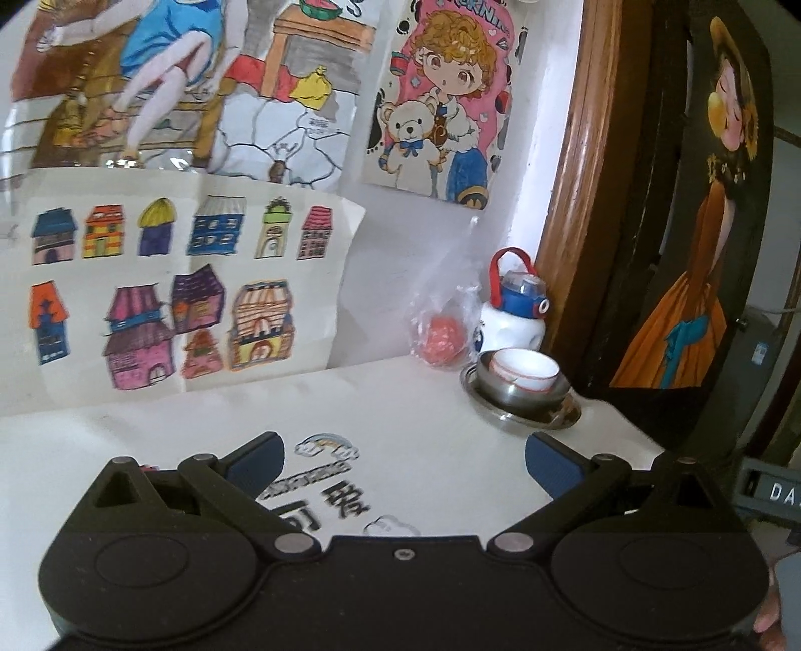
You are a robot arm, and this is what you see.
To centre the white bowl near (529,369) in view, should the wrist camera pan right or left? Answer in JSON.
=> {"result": "right"}
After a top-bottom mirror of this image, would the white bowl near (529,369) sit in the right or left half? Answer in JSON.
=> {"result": "right"}
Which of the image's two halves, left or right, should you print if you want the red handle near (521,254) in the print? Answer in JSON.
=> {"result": "right"}
